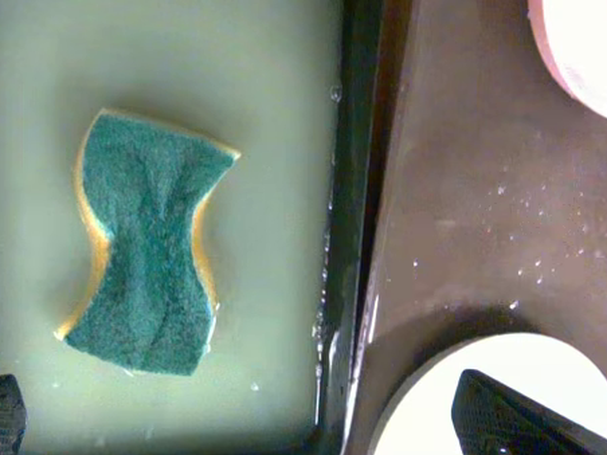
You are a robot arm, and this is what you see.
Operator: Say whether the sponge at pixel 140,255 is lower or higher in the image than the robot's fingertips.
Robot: higher
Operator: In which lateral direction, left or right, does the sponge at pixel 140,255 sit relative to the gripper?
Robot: left
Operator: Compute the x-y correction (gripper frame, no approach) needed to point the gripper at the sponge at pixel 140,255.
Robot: left by 4.6 cm, down by 2.2 cm
